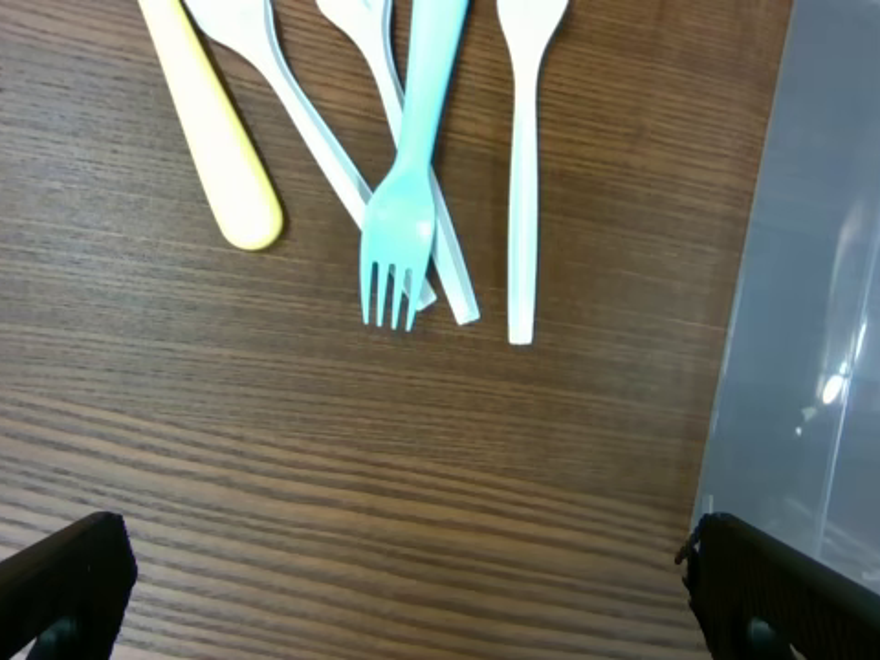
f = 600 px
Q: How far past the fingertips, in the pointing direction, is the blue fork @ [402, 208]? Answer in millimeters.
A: 133 mm
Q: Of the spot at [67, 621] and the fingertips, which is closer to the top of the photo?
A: The fingertips
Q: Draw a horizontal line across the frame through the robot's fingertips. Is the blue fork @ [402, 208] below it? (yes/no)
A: No
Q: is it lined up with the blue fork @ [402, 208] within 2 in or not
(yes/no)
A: Yes
